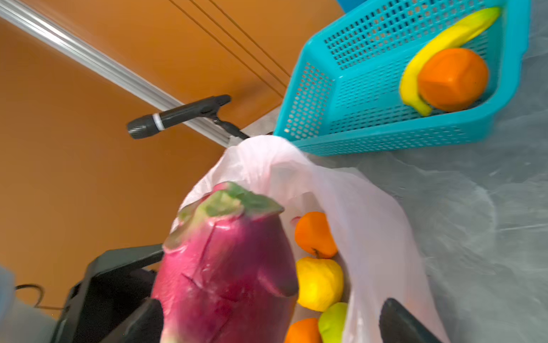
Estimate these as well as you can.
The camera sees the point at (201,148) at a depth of ninety-one centimetres.
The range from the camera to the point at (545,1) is thirty-one centimetres.
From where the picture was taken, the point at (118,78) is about seventy-six centimetres away.
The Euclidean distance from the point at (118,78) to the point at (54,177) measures thirty-three centimetres.
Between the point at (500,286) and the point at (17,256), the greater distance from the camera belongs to the point at (17,256).
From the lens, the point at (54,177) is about sixty-three centimetres away.
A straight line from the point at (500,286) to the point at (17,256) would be ninety centimetres long.
